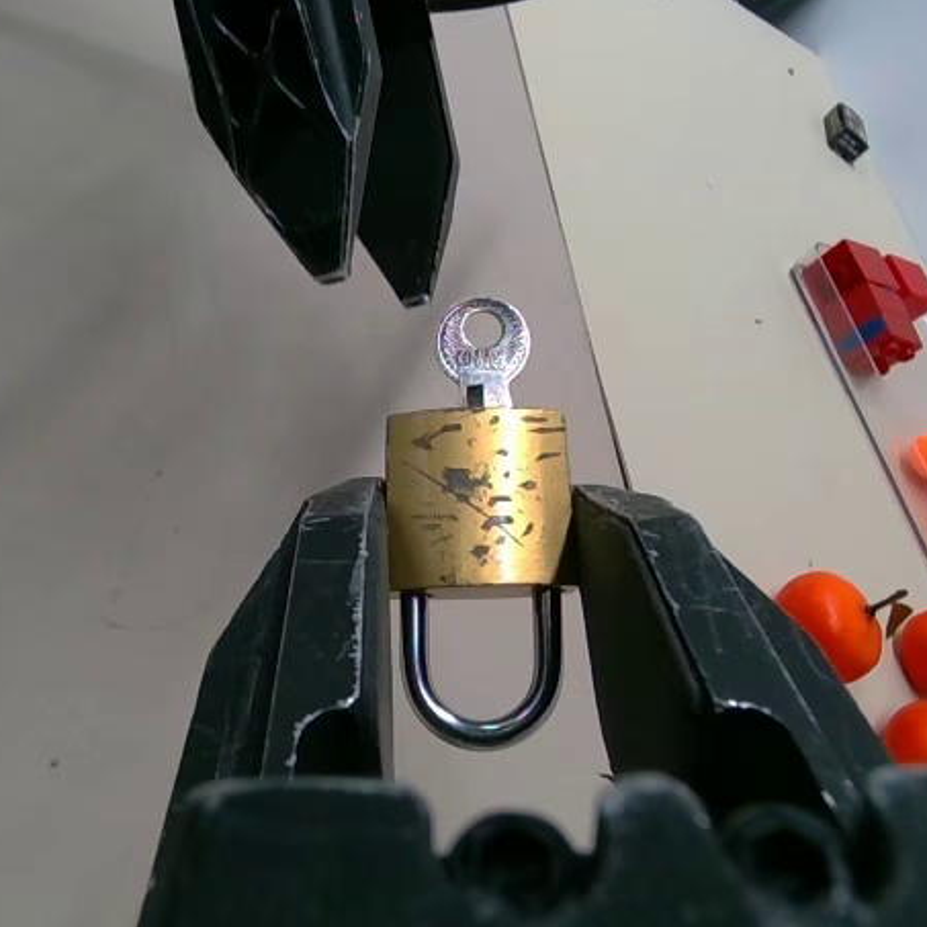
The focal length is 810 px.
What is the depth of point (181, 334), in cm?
22.9
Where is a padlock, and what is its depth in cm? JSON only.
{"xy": [479, 494], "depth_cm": 9.7}
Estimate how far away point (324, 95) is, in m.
0.105
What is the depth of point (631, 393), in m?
0.331
